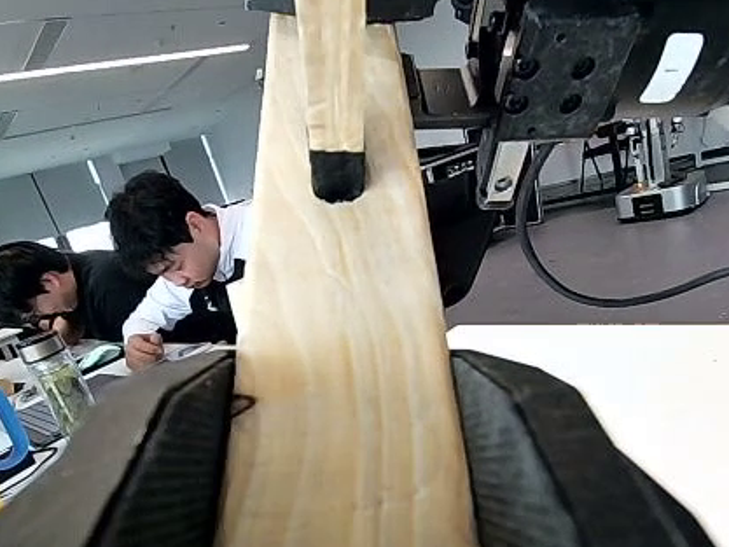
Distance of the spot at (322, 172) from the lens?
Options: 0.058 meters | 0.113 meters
0.113 meters

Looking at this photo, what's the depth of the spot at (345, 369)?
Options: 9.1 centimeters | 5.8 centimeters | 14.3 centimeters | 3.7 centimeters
9.1 centimeters

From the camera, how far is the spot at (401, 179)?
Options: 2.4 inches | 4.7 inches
4.7 inches

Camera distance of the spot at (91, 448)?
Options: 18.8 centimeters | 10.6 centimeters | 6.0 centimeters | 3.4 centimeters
6.0 centimeters

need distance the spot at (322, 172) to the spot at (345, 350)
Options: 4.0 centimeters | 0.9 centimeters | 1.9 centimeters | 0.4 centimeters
4.0 centimeters

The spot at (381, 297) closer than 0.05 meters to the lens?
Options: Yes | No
No

